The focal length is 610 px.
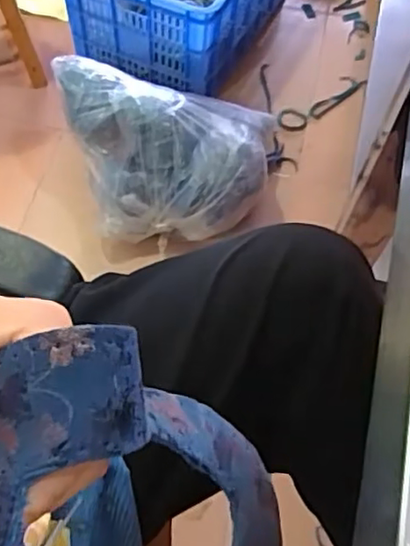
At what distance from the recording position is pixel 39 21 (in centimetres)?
151.7

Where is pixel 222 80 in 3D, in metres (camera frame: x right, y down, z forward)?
(0.035, -0.447, 1.399)

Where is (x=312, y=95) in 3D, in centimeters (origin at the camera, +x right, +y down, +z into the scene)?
(23.8, -40.8, 141.2)

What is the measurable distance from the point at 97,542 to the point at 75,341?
274 millimetres

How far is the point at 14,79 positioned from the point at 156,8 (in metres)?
0.439

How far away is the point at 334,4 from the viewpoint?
61.93 inches

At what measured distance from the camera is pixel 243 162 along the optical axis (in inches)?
42.63

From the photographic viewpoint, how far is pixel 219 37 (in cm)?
124.9

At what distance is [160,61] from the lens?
128.9 centimetres

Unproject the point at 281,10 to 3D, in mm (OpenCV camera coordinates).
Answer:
(189, -674, 1564)

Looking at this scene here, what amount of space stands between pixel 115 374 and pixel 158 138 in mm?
898

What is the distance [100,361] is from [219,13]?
3.567 feet

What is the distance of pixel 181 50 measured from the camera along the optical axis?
123.3 centimetres

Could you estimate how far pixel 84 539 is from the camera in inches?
15.68

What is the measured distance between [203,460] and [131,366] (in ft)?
0.344

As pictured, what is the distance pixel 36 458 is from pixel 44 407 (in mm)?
14

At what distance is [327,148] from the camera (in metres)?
1.330

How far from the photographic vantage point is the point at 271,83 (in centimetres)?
144.1
